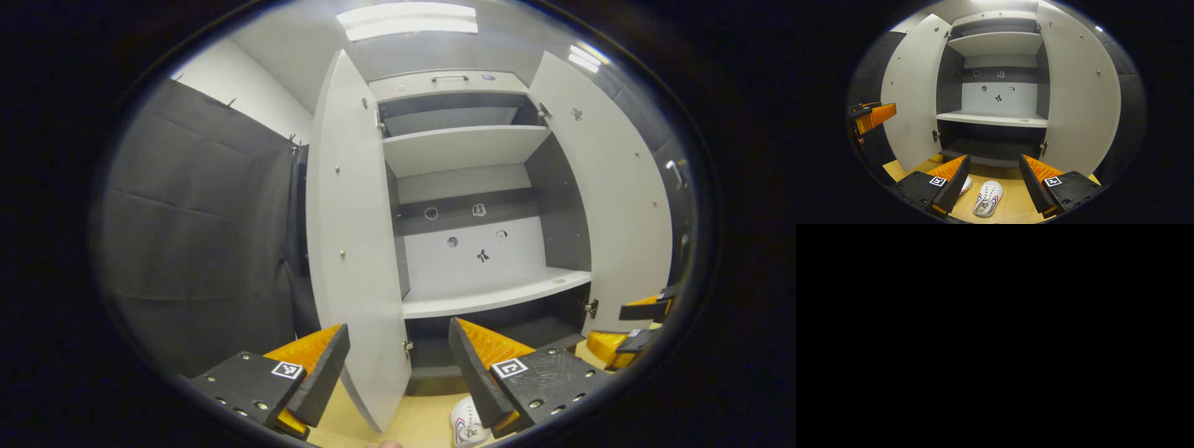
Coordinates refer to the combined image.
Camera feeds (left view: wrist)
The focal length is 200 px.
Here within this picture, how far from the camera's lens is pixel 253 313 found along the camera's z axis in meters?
0.61

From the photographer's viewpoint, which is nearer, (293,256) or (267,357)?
(267,357)

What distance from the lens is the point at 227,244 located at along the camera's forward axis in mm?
598

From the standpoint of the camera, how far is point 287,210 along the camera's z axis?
2.514ft

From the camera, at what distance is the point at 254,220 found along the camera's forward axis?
0.77 meters

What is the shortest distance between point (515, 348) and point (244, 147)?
4.019ft

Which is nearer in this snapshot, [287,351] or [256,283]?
[287,351]

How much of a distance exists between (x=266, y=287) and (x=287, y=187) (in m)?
0.52

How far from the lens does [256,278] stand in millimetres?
688

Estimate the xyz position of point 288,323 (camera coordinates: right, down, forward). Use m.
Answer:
(-0.464, 0.475, 0.669)

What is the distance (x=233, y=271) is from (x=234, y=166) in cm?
55.6

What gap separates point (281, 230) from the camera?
75.0 cm

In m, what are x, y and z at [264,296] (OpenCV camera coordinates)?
(-0.583, 0.349, 0.683)

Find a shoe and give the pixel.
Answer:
(467,425)

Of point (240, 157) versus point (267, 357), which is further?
point (240, 157)

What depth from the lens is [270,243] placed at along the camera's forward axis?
735 mm

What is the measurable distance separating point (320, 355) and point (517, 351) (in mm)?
117

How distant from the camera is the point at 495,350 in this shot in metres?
0.08
